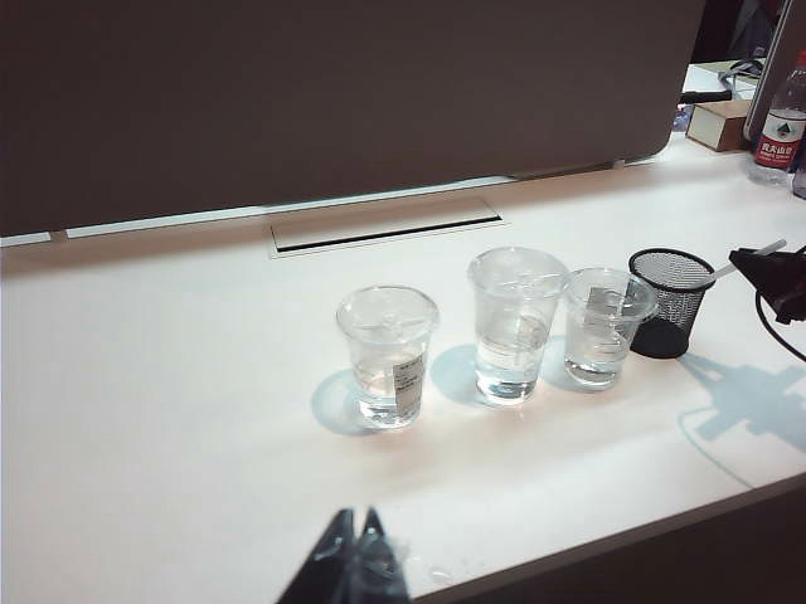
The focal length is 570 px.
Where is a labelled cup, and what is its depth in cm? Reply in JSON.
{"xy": [387, 321], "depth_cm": 52.1}
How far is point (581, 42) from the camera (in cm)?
96.3
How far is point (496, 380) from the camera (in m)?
0.58
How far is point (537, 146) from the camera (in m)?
1.06
